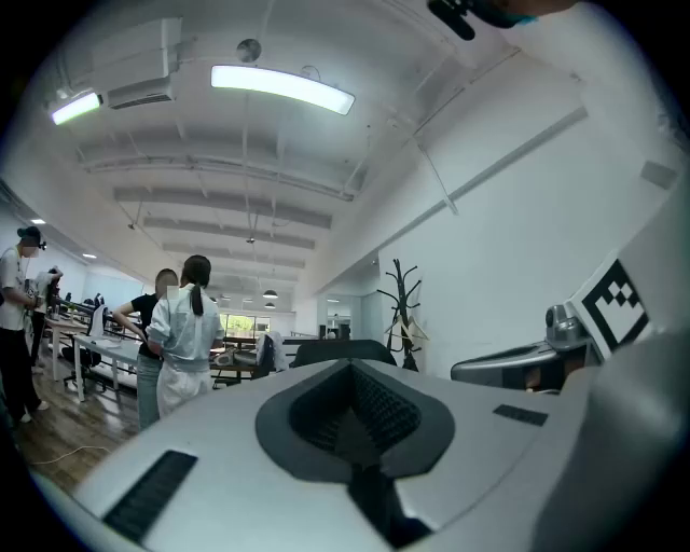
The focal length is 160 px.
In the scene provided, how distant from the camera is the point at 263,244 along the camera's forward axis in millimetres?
4359

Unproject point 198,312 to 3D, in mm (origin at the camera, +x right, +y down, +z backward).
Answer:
(-806, 185, -684)

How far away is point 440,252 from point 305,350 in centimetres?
121.9

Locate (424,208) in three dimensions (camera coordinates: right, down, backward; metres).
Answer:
(0.670, -0.620, -1.327)

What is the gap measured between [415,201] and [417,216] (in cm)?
17.8

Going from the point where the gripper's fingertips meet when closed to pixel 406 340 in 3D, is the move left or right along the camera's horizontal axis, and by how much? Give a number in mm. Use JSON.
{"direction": "right", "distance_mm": 415}

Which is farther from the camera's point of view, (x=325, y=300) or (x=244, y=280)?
(x=244, y=280)

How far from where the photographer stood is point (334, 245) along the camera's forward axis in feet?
10.686

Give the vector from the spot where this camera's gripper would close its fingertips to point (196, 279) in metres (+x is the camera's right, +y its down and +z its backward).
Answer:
(-0.909, -0.041, -0.649)

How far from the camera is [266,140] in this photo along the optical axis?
172.4 cm

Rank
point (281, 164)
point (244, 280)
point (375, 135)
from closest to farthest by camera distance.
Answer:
point (375, 135)
point (281, 164)
point (244, 280)

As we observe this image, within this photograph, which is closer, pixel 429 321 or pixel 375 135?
pixel 429 321

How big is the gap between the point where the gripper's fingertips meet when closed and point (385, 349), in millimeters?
489

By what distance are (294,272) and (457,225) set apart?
536.0 cm

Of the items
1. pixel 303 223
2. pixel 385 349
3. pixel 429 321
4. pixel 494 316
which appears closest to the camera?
pixel 385 349

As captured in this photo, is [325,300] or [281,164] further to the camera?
[325,300]

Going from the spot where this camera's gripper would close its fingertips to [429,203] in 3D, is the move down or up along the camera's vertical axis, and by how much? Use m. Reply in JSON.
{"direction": "up", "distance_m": 0.705}

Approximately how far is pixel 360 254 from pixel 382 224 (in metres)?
0.545

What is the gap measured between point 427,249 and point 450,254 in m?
0.235

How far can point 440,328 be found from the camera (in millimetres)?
1135

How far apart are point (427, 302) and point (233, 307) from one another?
5.779 meters

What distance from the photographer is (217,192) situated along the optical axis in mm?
2572

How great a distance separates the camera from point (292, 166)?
2038mm

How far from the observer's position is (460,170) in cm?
99.6

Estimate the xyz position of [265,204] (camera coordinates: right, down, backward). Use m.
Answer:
(-1.790, -1.575, -3.107)

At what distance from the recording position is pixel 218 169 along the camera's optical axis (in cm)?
175.1

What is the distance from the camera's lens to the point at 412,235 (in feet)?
4.965
